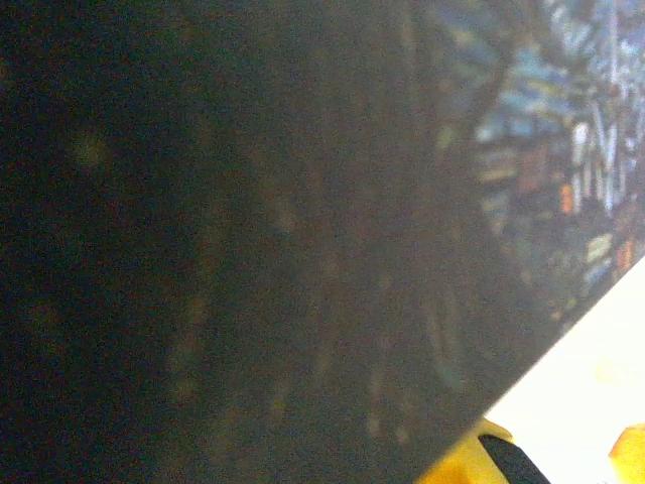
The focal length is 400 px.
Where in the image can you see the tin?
(565, 151)

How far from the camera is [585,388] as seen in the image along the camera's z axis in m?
0.475

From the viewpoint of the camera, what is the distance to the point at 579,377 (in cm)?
45.1

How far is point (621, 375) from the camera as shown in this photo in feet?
1.676

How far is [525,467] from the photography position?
5.6 centimetres

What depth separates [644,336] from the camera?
49.8 cm

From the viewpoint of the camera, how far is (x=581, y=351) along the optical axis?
456mm

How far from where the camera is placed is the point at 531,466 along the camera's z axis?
55mm
